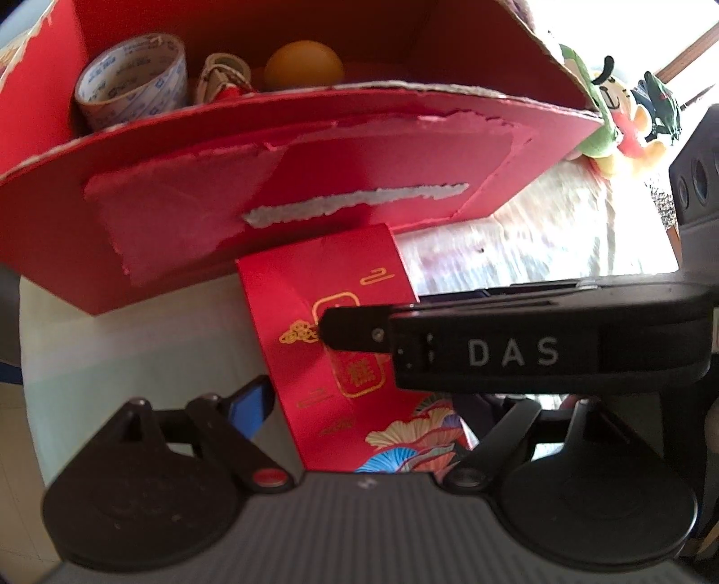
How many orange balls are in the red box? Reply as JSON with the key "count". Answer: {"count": 1}
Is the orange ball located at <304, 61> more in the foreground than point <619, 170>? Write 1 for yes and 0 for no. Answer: 1
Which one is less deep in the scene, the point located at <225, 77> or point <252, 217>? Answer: point <252, 217>
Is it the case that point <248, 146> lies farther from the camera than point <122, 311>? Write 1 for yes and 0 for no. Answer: 0
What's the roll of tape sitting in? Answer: The roll of tape is in the open red box.
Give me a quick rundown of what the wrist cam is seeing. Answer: A black gripper is positioned over a red packet with gold markings and a colorful fan-like design, lying on a pale covered surface. Behind it is an open red box with torn edges and a few items inside. Some colorful plush-looking things sit off to the upper right.
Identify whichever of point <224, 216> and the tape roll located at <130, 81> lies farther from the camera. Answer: the tape roll located at <130, 81>
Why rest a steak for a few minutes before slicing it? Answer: Resting helps the meat hold onto its juices so less runs out when you cut it.
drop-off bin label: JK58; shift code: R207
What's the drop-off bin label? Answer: The drop-off bin label is JK58.
